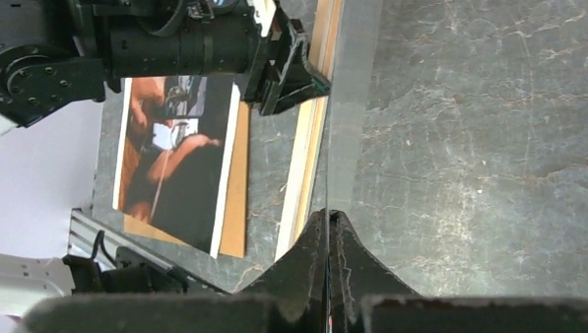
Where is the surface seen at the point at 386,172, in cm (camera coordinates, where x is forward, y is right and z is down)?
(40.3, 9.0, 0.6)

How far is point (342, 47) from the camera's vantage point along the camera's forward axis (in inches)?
17.43

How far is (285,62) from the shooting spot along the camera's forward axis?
362 millimetres

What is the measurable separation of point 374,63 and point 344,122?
0.067 metres

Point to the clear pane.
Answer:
(351, 81)

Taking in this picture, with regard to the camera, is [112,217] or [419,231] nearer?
[419,231]

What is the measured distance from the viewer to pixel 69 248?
0.897 metres

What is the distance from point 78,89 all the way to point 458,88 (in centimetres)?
29.7

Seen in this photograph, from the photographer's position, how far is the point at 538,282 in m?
0.308

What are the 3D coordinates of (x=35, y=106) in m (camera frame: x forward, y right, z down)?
(0.309, -0.176, -0.041)

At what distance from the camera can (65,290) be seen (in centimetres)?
55.3

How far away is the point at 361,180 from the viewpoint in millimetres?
422

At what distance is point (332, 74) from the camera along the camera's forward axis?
447 millimetres

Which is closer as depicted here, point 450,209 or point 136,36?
point 136,36

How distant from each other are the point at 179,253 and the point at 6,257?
0.672 ft

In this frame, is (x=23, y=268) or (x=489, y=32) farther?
(x=23, y=268)

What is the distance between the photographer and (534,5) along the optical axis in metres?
0.317

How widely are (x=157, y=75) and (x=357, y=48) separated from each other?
0.197 meters
